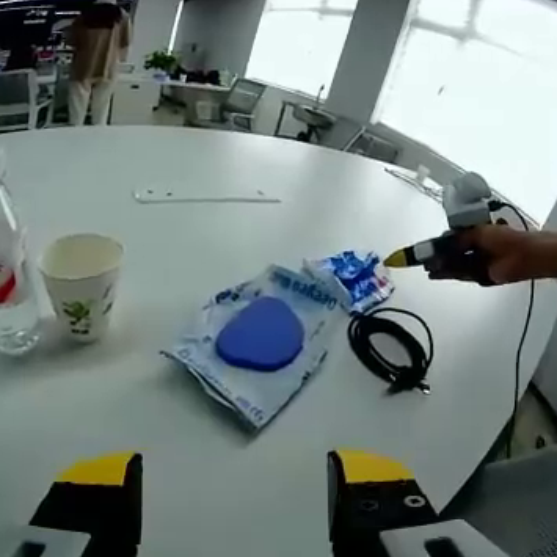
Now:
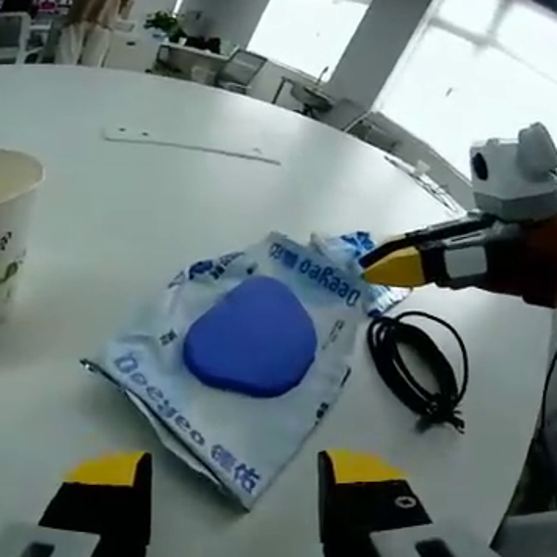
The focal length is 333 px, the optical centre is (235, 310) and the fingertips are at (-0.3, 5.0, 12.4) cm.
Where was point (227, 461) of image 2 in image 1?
[245, 404]
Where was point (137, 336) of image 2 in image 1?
[188, 338]
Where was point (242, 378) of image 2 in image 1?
[253, 360]
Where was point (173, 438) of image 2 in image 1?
[214, 390]
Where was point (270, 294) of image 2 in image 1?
[271, 307]
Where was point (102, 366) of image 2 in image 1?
[172, 354]
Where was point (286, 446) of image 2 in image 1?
[282, 396]
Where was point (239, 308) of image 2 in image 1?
[250, 318]
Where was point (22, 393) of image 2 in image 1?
[121, 376]
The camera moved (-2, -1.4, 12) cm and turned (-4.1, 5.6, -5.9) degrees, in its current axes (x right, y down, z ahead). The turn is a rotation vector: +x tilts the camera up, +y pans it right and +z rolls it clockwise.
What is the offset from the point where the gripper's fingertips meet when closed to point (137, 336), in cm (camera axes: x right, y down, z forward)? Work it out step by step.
Match in image 1: (188, 338)
Lens distortion: small
With the camera's turn undone = (188, 338) rotated by (4.1, -5.6, 5.9) degrees = (153, 308)
Shift in y = 308 - 336 = -28 px
Pixels from centre = 308 - 310 = -2 px
Depth = (focal length * move down - pixels from centre * move ahead) / shift = (333 * (-1.4) - (-2) * 12) / (-28) = (-466.2 - (-24)) / (-28) = -442.2 / (-28) = 15.8 cm
Right of the camera ~ -4.8 cm
Down from the camera ~ 1.3 cm
From the fingertips = (right, down, depth) - fingertips = (-4.8, 1.3, 15.8) - (-0.3, 5.0, 12.4) = (-4.5, -3.7, 3.4) cm
Would the fingertips close on that exact spot? no
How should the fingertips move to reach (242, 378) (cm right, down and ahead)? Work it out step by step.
Match in image 1: (253, 360)
Lens distortion: small
With the camera's turn undone = (253, 360) rotated by (4.1, -5.6, 5.9) degrees = (216, 336)
Shift in y = 336 - 378 = -42 px
Pixels from centre = 336 - 310 = 26 px
Depth = (focal length * move down - pixels from centre * move ahead) / shift = (333 * (-1.4) - 26 * 12) / (-42) = (-466.2 - 312) / (-42) = -778.2 / (-42) = 18.5 cm
Right of the camera = (x - centre x) * depth / focal length = (242 - 235) * 18.5 / 333 = 0.4 cm
Down from the camera = (y - centre y) * depth / focal length = (378 - 310) * 18.5 / 333 = 3.8 cm
From the fingertips = (right, down, depth) - fingertips = (0.4, 3.8, 18.5) - (-0.3, 5.0, 12.4) = (0.7, -1.2, 6.1) cm
Would the fingertips close on that exact spot? no
